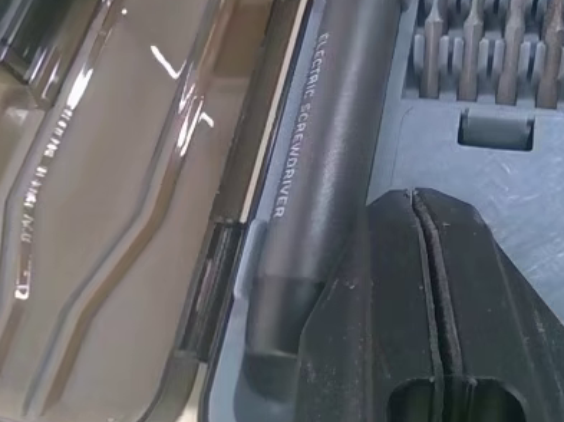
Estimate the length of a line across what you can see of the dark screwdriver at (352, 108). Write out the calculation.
Real size ≈ 1.5 cm
Opposite edges: (303, 96), (379, 116)
Apparent size = √((379 − 303)² + (116 − 96)²) = 79 px
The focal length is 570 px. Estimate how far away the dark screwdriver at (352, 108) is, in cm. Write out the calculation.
Depth = focal length × real size / apparent size = 570 × 1.5 / 79 = 10.8 cm
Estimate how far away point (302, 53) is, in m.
0.116
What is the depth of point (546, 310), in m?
0.067
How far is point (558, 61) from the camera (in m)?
0.113
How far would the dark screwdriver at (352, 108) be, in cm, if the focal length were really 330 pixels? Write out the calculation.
Depth = focal length × real size / apparent size = 330 × 1.5 / 79 = 6.3 cm
